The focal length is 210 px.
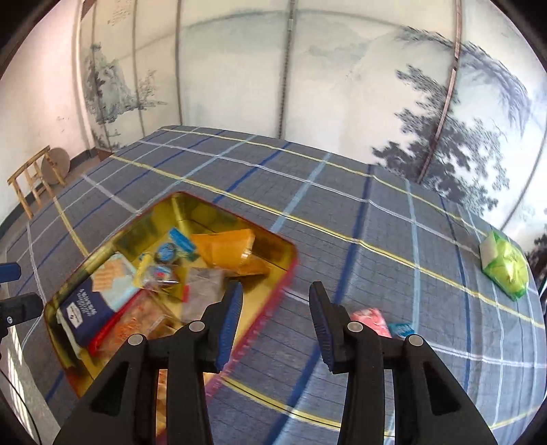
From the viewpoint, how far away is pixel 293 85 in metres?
0.544

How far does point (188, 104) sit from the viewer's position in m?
0.732

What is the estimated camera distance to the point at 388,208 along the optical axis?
33.5cm

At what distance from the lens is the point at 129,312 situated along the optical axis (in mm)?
156

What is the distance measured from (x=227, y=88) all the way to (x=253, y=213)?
616mm

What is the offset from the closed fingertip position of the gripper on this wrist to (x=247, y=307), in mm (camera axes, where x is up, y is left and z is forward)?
(-37, 28, 68)

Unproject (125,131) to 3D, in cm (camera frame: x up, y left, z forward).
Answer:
(70.8, 105.1, 108.1)

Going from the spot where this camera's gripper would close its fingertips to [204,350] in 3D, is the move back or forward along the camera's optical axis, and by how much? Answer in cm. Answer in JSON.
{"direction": "back", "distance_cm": 6.3}

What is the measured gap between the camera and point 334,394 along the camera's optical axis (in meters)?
0.137

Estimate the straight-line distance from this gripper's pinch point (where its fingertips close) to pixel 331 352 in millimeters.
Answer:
67

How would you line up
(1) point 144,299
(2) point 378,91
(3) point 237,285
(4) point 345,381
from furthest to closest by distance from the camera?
(2) point 378,91 → (1) point 144,299 → (4) point 345,381 → (3) point 237,285

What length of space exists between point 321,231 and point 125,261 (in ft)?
0.802

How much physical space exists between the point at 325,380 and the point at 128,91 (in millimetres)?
1558

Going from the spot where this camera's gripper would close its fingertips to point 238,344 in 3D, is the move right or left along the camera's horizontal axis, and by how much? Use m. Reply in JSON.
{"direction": "left", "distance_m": 0.026}

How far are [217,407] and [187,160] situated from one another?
0.442 metres

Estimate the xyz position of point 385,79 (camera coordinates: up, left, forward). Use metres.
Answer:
(0.419, -0.304, 0.404)

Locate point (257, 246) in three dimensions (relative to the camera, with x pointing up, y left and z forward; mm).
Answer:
(-15, 19, 228)

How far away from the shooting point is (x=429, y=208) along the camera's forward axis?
35.6 centimetres

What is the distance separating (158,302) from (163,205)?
118 mm

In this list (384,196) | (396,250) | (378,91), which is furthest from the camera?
(378,91)

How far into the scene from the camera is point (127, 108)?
3.083 feet

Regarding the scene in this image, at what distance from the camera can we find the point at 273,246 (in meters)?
0.211

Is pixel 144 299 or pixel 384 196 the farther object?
pixel 384 196

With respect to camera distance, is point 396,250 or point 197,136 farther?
point 197,136

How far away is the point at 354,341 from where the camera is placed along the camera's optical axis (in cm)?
6.8

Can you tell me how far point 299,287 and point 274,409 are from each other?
128 millimetres

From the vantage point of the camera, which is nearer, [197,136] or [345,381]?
[345,381]
